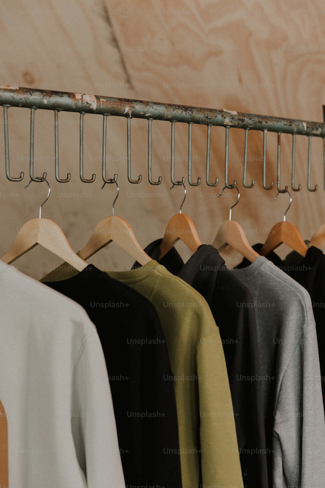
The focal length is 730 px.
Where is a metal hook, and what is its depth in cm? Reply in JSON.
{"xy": [7, 147], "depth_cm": 160.4}
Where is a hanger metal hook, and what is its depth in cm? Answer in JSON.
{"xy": [245, 162], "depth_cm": 177.5}
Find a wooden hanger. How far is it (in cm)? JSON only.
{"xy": [115, 235], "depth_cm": 171.2}
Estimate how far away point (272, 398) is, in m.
1.689
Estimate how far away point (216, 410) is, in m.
1.513
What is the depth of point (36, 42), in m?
2.282
